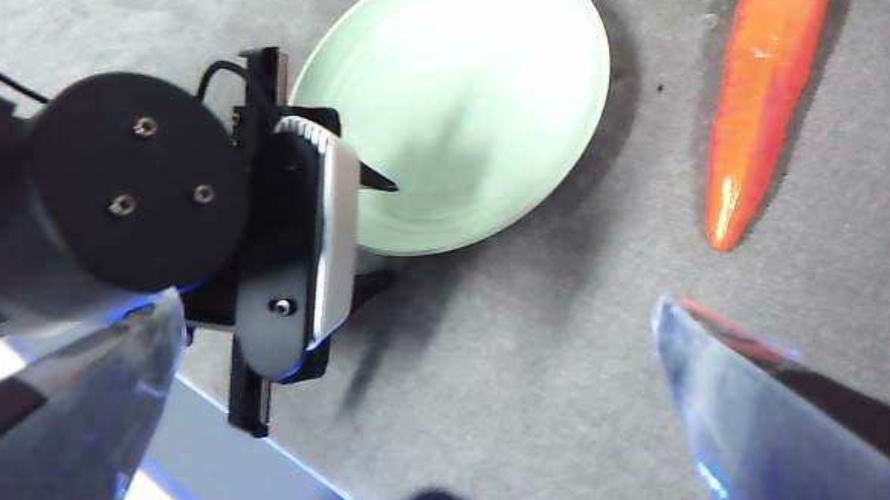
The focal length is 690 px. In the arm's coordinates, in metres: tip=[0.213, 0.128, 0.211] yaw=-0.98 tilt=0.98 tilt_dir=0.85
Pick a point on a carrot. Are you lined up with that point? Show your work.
Carrot: pixel (756, 93)
Going straight down, the gripper lands at: (589, 481)
Gap right in the image ≈ 0.100 m
Gap up in the image ≈ 0.151 m
Image right, in the arm's axes = (cos(yaw), sin(yaw)) = (cos(-0.98), sin(-0.98)) = (0.557, -0.830)
Image up, in the arm's axes = (-sin(yaw), cos(yaw)) = (0.830, 0.557)
Move = gap right × image right + gap up × image up = 0.100 × (0.557, -0.830) + 0.151 × (0.830, 0.557) = (0.181, 0.001) m
Target = tip + move = (0.213, 0.128) + (0.181, 0.001) = (0.394, 0.129) m
Length of the move = √(0.181² + 0.001²) = 0.181 m
Lined up (within 0.02 m)? 0.181 ≥ 0.02, so no
